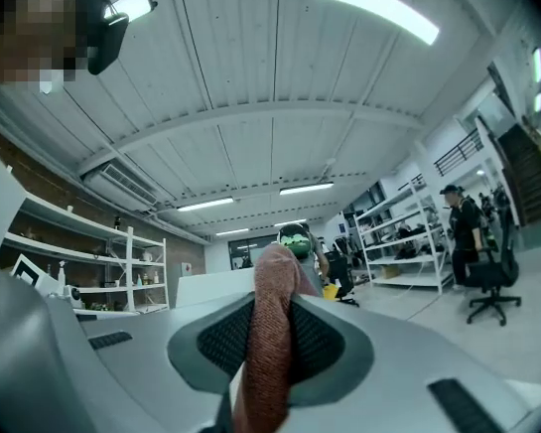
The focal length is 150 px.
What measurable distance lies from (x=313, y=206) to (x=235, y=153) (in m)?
3.318

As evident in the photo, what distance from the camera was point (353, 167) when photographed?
10.440 feet

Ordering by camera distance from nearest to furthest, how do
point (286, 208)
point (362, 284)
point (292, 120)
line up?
point (292, 120)
point (362, 284)
point (286, 208)

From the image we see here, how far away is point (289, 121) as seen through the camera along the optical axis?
74.45 inches

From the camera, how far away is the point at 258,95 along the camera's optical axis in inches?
57.54

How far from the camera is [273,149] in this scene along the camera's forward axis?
2381 millimetres

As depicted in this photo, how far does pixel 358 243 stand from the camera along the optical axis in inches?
224.83

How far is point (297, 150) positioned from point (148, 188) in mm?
3013

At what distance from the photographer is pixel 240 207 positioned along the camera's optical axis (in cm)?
428.5

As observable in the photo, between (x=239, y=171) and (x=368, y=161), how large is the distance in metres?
2.877

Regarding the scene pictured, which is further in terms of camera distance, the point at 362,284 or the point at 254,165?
the point at 362,284

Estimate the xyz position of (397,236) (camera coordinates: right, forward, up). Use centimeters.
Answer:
(259.5, 250.1, -40.0)

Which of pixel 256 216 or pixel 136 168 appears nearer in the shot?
pixel 136 168

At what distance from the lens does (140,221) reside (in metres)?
3.093

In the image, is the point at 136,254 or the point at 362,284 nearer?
the point at 136,254

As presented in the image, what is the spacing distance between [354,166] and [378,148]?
685 millimetres

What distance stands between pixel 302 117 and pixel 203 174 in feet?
6.442

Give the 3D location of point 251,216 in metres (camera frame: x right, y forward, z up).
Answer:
(-0.640, 5.056, -0.015)

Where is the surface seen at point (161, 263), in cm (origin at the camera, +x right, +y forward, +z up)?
(-227.7, 264.7, -96.7)

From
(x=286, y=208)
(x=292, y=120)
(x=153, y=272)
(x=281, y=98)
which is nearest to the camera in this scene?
(x=281, y=98)

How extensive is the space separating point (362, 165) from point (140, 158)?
4416mm

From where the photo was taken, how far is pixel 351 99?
61.63 inches

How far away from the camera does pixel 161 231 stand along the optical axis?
3.815 meters
